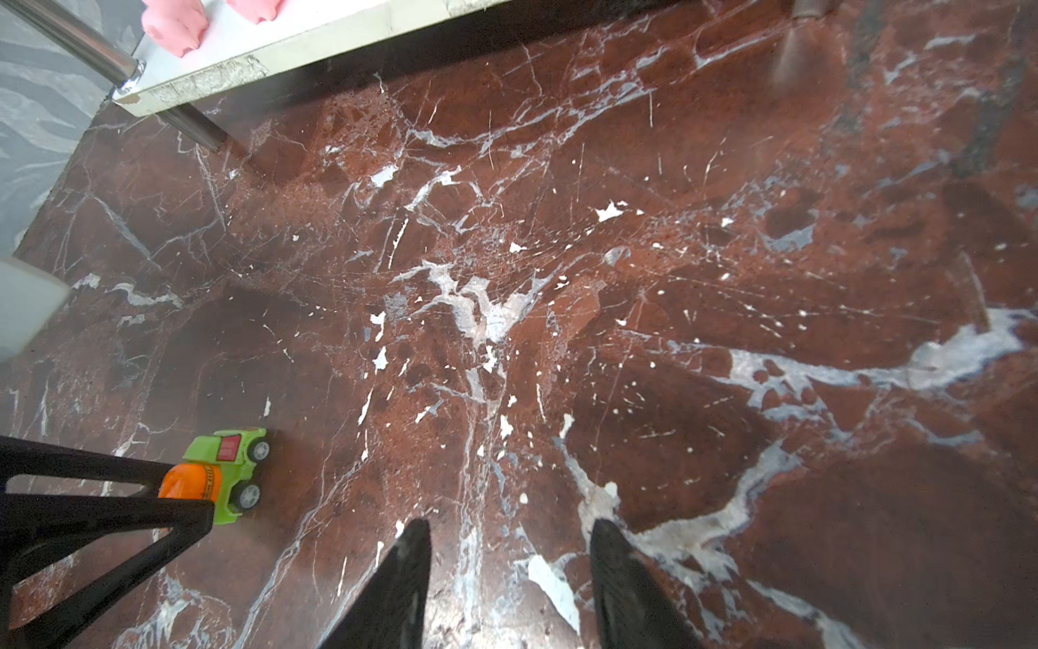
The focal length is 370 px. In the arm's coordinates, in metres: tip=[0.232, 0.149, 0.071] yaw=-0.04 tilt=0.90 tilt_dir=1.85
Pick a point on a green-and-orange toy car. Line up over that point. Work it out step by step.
Green-and-orange toy car: pixel (214, 476)
Where the gripper would land: (558, 514)
Offset right in the image ≈ -0.172 m
Offset up in the image ≈ 0.014 m
Image right, in the arm's axes = (cos(yaw), sin(yaw)) = (cos(-0.04), sin(-0.04)) = (0.999, -0.040)
Image up, in the arm's axes = (-sin(yaw), cos(yaw)) = (0.040, 0.999)
Move = offset right × image right + offset up × image up = -0.172 × (0.999, -0.040) + 0.014 × (0.040, 0.999) = (-0.171, 0.021) m
Target = tip + move = (0.232, 0.149) + (-0.171, 0.021) = (0.061, 0.170) m
Distance to move = √((-0.171)² + 0.021²) = 0.172 m
Lined up to begin with (within 0.02 m)? 0.172 ≥ 0.02, so no
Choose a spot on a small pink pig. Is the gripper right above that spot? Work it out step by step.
Small pink pig: pixel (174, 25)
Where the gripper would land: (558, 514)
Offset right in the image ≈ -0.227 m
Offset up in the image ≈ 0.282 m
Image right, in the arm's axes = (cos(yaw), sin(yaw)) = (cos(-0.04), sin(-0.04)) = (0.999, -0.040)
Image up, in the arm's axes = (-sin(yaw), cos(yaw)) = (0.040, 0.999)
Move = offset right × image right + offset up × image up = -0.227 × (0.999, -0.040) + 0.282 × (0.040, 0.999) = (-0.215, 0.291) m
Target = tip + move = (0.232, 0.149) + (-0.215, 0.291) = (0.017, 0.440) m
Distance to move = √((-0.215)² + 0.291²) = 0.362 m
Lined up (within 0.02 m)? 0.362 ≥ 0.02, so no
